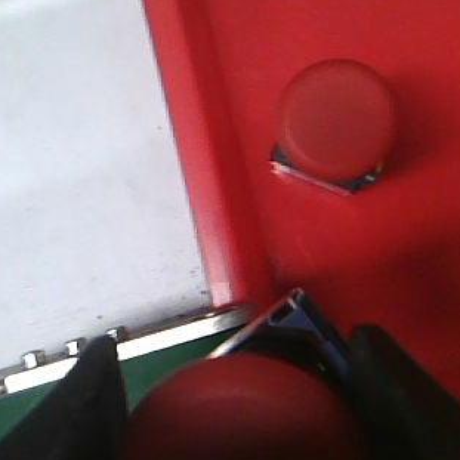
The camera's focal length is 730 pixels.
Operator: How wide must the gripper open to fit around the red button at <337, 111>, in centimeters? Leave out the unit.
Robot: 3
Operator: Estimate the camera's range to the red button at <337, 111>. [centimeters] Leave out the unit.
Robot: 22
